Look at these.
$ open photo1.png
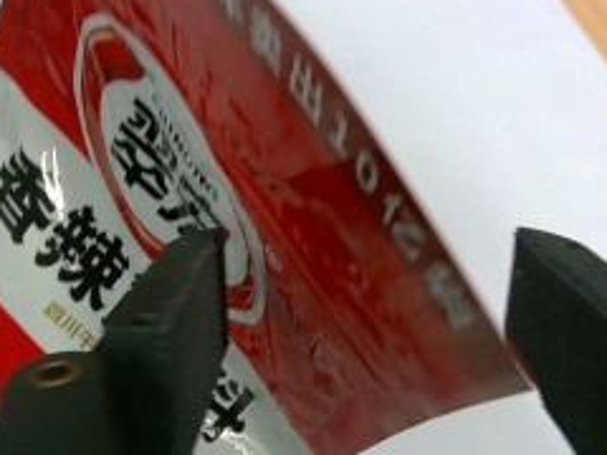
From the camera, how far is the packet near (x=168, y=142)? From where the picture was taken, the packet near (x=168, y=142) is about 14.6 cm away.
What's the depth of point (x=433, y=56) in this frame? The camera depth at point (x=433, y=56) is 36.0 cm.
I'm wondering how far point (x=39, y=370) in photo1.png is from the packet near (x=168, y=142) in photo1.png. The Euclidean distance from the packet near (x=168, y=142) in photo1.png to point (x=39, y=370) in photo1.png measures 8.8 cm.
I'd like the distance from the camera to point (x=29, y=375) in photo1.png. Along the camera's viewing axis, point (x=29, y=375) in photo1.png is 6.6 cm out.
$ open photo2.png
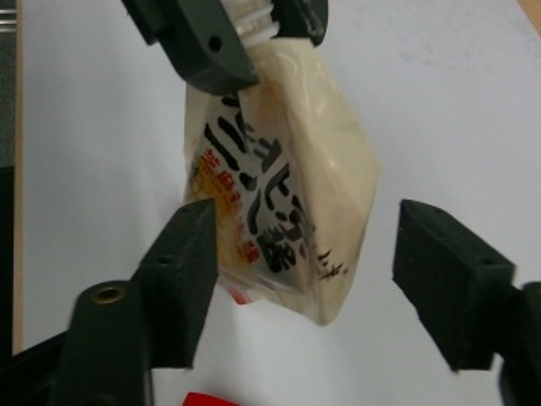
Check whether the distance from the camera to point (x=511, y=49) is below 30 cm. No
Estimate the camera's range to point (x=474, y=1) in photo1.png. Relative to the camera, point (x=474, y=1) in photo1.png sits at a depth of 39.4 cm.
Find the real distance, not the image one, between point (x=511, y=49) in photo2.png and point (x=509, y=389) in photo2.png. Point (x=511, y=49) in photo2.png and point (x=509, y=389) in photo2.png sit about 42.2 cm from each other.
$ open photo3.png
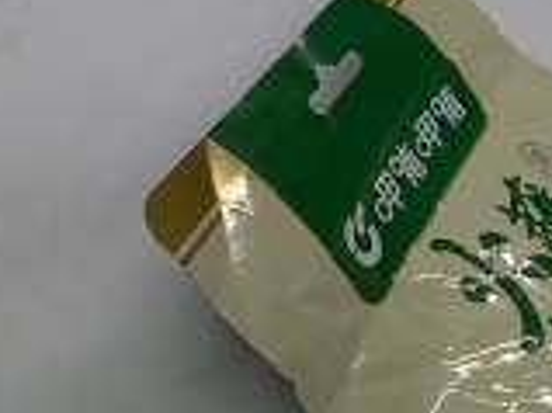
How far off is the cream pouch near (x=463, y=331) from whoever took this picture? The camera depth at the cream pouch near (x=463, y=331) is 17.0 cm.
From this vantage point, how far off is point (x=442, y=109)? Point (x=442, y=109) sits 19.1 cm from the camera.
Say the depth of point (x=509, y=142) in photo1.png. Point (x=509, y=142) in photo1.png sits 34.4 cm from the camera.
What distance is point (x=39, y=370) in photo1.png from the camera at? From where the picture was taken, point (x=39, y=370) in photo1.png is about 6.7 cm away.
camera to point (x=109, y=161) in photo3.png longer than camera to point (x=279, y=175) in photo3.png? Yes
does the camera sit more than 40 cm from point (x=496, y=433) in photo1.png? No
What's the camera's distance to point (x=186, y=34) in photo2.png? The camera sees point (x=186, y=34) in photo2.png at a depth of 7.6 cm.
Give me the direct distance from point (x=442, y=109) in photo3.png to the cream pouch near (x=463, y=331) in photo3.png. Measured in 3D, the distance from point (x=442, y=109) in photo3.png to the cream pouch near (x=463, y=331) in photo3.png is 5.4 cm.
